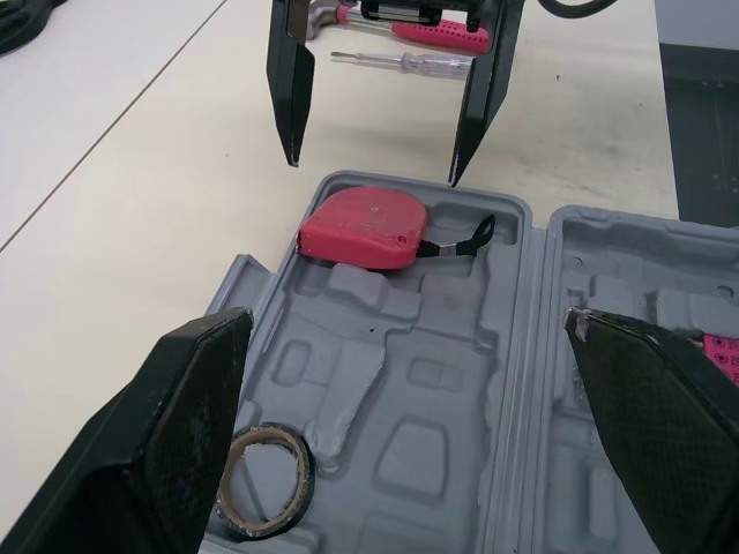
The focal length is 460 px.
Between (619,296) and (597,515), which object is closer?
(597,515)

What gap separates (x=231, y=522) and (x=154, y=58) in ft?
1.28

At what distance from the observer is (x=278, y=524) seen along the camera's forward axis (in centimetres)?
16.9

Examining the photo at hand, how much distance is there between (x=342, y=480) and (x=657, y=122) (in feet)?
1.00

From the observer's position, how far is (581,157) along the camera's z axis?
0.29m

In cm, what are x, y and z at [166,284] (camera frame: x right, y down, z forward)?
(-11.8, 0.2, 25.8)

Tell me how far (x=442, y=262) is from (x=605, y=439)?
0.17m

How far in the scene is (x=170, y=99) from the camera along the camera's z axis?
1.177 feet

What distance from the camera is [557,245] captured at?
225 millimetres

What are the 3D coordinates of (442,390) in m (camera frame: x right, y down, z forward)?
(0.031, 0.050, 0.206)

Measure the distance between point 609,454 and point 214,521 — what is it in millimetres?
151

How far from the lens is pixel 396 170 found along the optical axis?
297 mm

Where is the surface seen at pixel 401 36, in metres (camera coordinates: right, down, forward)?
(0.023, -0.207, 0.383)

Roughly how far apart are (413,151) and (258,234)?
0.386 feet

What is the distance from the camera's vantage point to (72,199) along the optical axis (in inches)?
11.89

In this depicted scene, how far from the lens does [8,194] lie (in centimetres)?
30.8

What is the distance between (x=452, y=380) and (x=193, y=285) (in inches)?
5.98

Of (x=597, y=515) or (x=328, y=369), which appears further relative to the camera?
(x=328, y=369)

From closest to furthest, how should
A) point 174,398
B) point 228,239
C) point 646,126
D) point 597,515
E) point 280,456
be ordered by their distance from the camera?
point 174,398 → point 597,515 → point 280,456 → point 228,239 → point 646,126

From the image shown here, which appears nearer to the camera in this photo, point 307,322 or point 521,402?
point 521,402

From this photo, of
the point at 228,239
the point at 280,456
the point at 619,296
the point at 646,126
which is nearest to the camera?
the point at 280,456

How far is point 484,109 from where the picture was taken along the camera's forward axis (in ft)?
0.59

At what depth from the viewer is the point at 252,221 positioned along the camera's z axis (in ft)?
0.92
